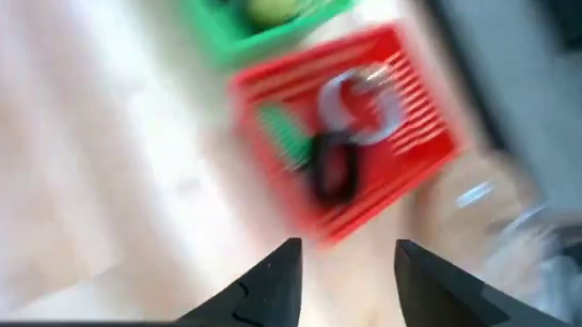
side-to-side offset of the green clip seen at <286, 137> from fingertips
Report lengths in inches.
1.2 inches to the left.
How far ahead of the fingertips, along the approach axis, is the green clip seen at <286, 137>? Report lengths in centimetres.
14.3 centimetres.
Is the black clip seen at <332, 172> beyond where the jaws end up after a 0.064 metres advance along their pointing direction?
Yes.
